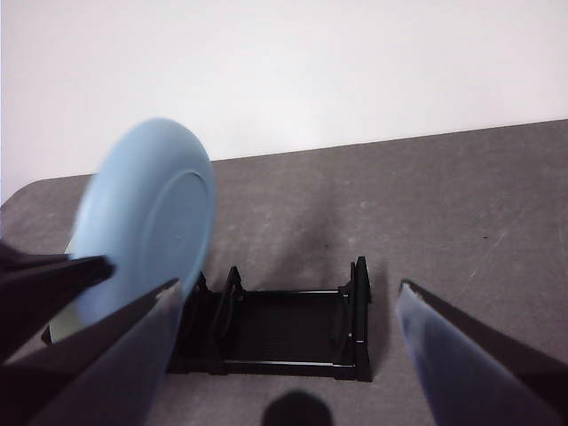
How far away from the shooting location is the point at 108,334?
9.0 cm

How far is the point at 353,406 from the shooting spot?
0.433 m

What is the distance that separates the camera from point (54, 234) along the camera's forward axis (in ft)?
2.648

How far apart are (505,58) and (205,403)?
71.1cm

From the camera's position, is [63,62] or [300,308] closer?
[300,308]

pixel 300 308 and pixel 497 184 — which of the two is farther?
pixel 497 184

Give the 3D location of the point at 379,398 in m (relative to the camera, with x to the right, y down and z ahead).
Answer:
(0.095, 0.202, 0.433)

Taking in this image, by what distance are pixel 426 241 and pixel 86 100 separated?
0.737m

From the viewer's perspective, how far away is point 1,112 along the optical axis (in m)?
0.889

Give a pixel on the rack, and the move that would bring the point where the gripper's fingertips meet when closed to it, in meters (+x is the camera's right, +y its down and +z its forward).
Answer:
(284, 331), offset (-0.008, 0.128, 0.382)

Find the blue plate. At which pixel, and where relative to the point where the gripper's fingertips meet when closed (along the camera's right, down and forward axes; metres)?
(151,222), offset (-0.108, -0.018, 0.176)

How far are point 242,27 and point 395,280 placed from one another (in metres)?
0.508

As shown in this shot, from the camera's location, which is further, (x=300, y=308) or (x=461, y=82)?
(x=461, y=82)

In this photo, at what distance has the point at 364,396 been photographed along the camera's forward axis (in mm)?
439

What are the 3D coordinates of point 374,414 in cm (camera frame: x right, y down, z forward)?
(8.8, 21.3, 42.3)

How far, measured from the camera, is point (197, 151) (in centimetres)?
36.8

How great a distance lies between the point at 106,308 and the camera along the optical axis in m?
0.283

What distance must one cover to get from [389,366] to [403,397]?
1.43 inches

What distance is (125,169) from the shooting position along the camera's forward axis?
293 mm
